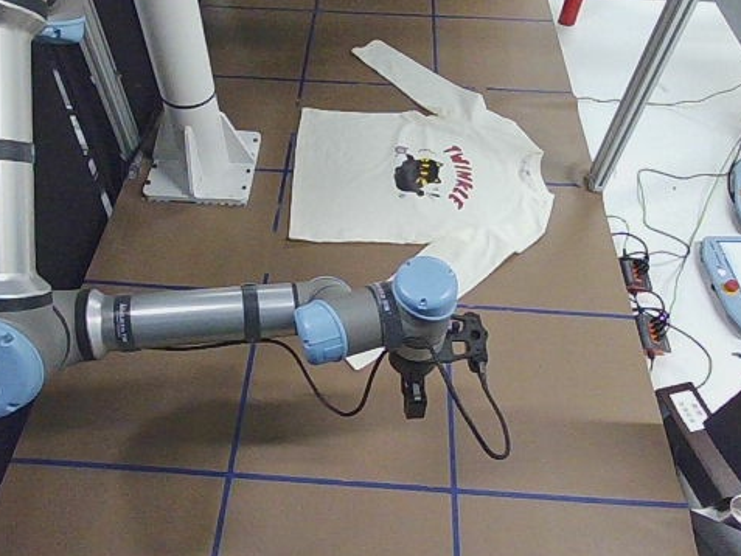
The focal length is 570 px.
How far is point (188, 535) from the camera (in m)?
0.963
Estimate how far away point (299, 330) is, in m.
0.664
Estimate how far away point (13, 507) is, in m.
0.990
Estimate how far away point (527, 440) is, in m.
1.060
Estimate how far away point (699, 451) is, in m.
1.088
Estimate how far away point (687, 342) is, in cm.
129.5
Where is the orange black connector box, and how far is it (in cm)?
(634, 269), 138.1 cm
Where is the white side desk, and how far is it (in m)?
(665, 179), 1.622 m
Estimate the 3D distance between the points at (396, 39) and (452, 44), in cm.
18.0
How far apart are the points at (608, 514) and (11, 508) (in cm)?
102.4
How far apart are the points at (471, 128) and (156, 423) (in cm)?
112.0
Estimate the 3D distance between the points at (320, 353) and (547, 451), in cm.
59.6
